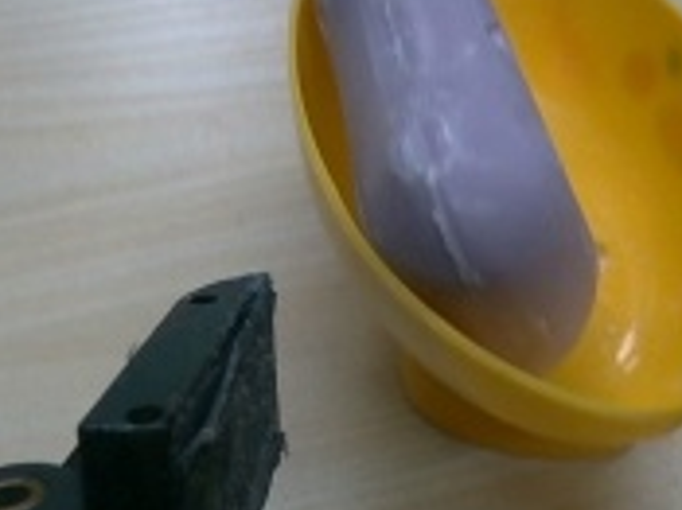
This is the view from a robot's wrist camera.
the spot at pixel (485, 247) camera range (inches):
4.5
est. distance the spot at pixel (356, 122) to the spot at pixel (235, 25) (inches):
5.0
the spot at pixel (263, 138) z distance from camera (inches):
8.5
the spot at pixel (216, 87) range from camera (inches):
9.0
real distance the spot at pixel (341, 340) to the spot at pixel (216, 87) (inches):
3.5
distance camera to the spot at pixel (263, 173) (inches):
8.2
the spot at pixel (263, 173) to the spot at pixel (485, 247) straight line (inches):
4.1
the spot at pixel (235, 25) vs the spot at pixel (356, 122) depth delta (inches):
4.5
